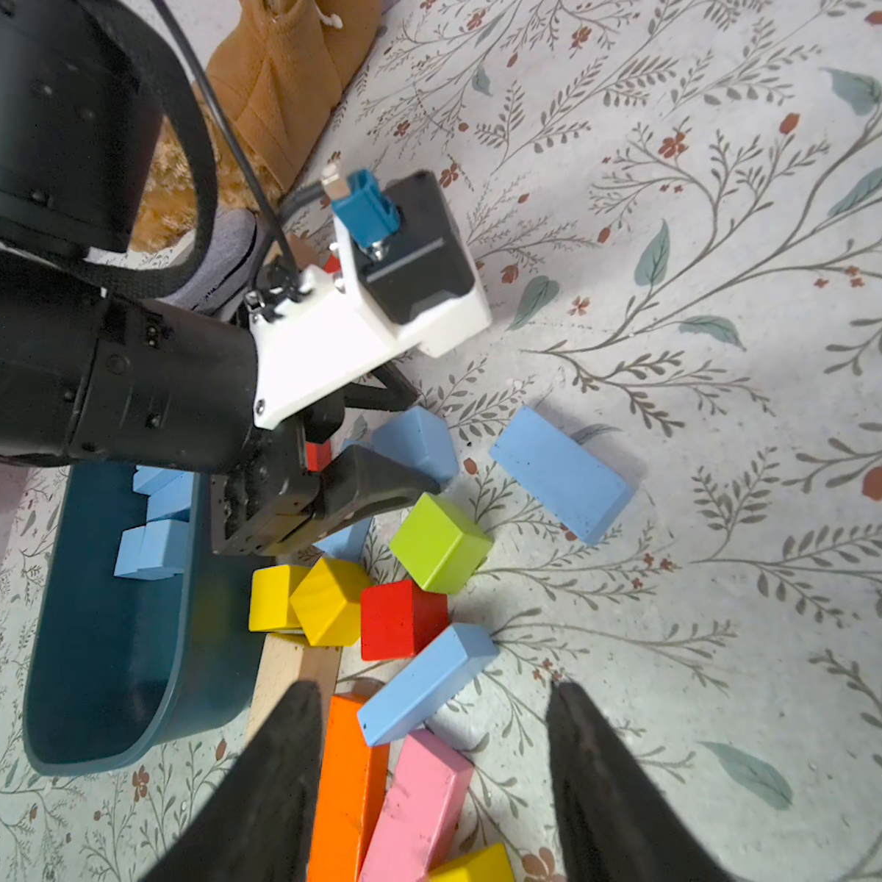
side-to-side offset of the dark teal tray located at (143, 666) from fingertips
Round it. 8 inches to the left
What's the approach distance from the fingertips to the blue block located at (545, 461)? Round it. About 5 inches
How far must the end effector move forward until its tips are level with the dark teal tray? Round it. About 7 inches
Would the gripper have to move left or right to meet the blue block located at (545, 461)? Right
Which way to the red cube located at (403, 614) from the tool tip, left or right? Left
